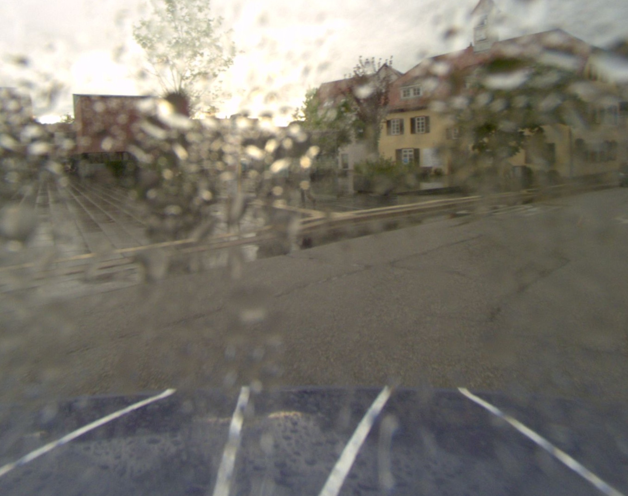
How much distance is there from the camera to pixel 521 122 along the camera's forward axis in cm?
2543

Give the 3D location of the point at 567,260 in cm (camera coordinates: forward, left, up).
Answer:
(863, -444, -14)

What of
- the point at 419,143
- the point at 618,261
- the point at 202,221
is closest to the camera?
the point at 618,261

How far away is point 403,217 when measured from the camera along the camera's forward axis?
14549 mm

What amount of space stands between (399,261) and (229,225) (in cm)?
519

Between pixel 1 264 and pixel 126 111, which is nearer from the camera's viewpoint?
pixel 1 264

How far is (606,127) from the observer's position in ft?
124

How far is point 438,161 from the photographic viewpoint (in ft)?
133

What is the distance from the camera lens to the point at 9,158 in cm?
4803

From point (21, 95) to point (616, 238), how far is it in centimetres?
7085

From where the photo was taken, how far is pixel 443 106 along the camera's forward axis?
38.6 metres

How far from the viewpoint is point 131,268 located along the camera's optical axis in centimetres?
720

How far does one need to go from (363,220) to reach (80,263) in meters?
8.56

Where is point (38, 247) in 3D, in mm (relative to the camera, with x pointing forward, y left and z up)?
(8388, 5953, -44)

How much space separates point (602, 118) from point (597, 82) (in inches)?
117

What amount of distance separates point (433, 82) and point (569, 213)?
96.8 ft

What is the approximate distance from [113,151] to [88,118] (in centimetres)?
471

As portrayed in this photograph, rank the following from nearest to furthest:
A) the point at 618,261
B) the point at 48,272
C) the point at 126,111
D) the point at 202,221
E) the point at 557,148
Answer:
the point at 48,272 → the point at 618,261 → the point at 202,221 → the point at 557,148 → the point at 126,111

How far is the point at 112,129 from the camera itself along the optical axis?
46.0m

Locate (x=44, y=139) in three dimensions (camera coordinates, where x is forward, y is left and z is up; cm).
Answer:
(4967, 3587, 1394)

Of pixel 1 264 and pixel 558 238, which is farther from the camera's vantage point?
pixel 558 238

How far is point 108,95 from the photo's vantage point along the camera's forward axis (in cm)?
4493

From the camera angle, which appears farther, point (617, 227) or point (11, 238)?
point (617, 227)
